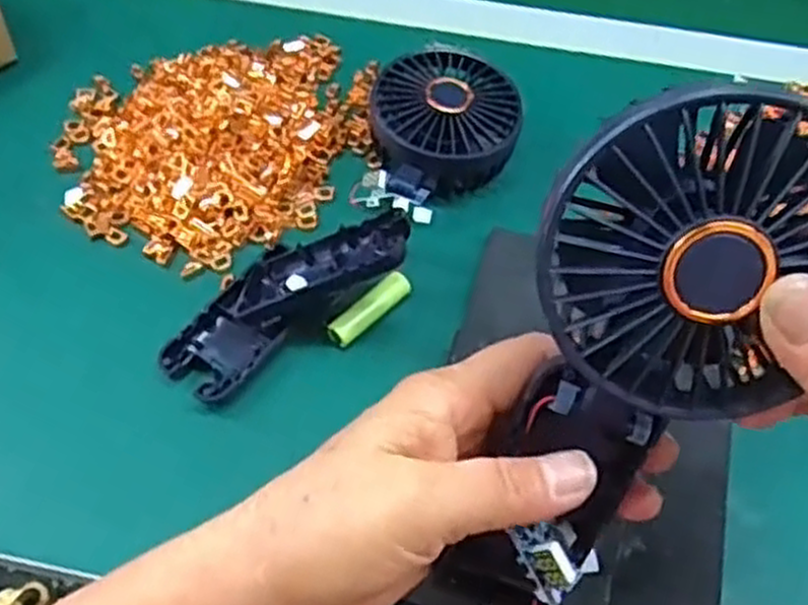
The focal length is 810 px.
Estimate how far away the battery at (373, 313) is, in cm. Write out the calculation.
Edges: (331, 340), (407, 277)
Physical size ≈ 5.2 cm
Size in the image = √((407 − 331)² + (340 − 277)²) = 99 px
Distance = focal length × physical size / size in the image = 810 × 5.2 / 99 = 42.5 cm
